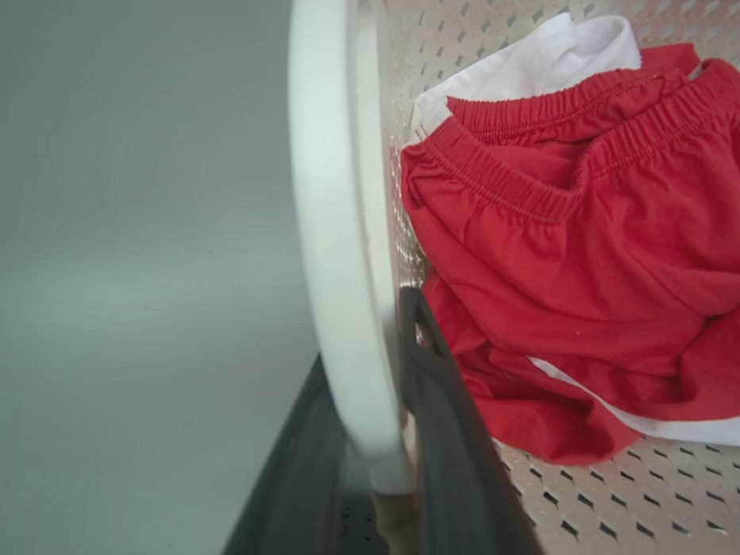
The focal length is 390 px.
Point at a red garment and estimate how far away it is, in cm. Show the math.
Position in the image: (640, 206)
Edge pixels: (640, 71), (727, 443)
Apparent size = sqrt((727 - 640)^2 + (443 - 71)^2) = 382 px
Physical size: about 17.8 cm
Distance from the camera = focal length * physical size / apparent size = 390 * 17.8 / 382 = 18.2 cm
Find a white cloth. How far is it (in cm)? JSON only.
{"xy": [566, 52], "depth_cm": 18.3}
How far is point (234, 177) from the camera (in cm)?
35.8
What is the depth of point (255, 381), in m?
0.366
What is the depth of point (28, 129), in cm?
33.6
